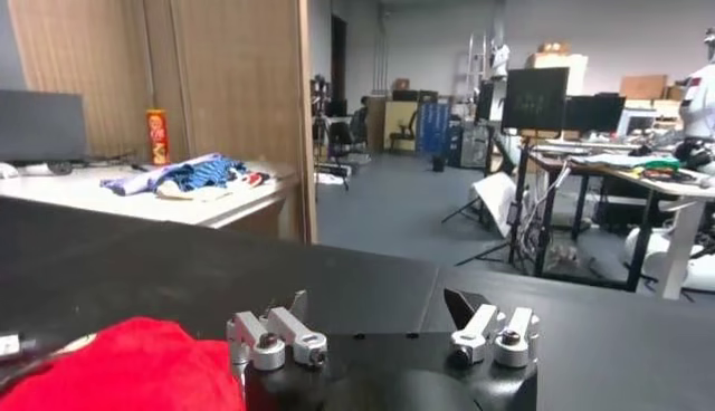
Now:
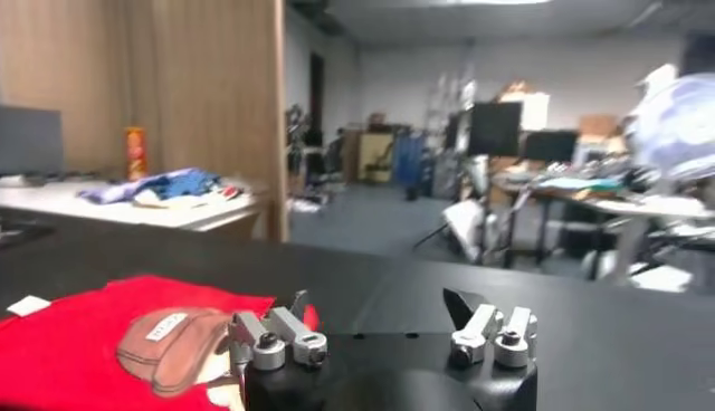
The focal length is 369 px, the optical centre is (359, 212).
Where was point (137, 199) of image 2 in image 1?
[161, 190]
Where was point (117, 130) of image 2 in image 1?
[139, 110]
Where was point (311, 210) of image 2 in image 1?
[336, 183]
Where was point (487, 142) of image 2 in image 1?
[522, 113]
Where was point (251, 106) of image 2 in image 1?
[273, 82]
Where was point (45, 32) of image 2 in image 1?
[62, 10]
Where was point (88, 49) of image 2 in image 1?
[106, 26]
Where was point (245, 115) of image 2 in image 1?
[267, 92]
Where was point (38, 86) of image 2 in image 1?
[60, 68]
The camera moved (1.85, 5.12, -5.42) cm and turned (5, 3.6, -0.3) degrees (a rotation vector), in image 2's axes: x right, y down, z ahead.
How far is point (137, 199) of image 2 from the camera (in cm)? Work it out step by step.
Match in image 1: (161, 190)
Lens distortion: small
With the camera's turn undone = (161, 190) rotated by (-5, -3.6, 0.3) degrees = (130, 221)
Parallax in y = 221 - 199 = 22 px
Pixels from centre = 221 - 212 = 9 px
Depth = (focal length × move down - pixels from centre × move ahead) / parallax = (369 × 5.12 - 9 × (-5.42)) / 22 = (1889.28 - (-48.78)) / 22 = 1938.06 / 22 = 88.1 cm
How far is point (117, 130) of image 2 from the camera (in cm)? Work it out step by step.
Match in image 1: (139, 110)
Lens distortion: small
With the camera's turn undone = (139, 110) rotated by (-5, -3.6, 0.3) degrees = (112, 139)
Parallax in y = 139 - 130 = 9 px, too small to triangulate
Depth by eye ≈ 172.0 cm
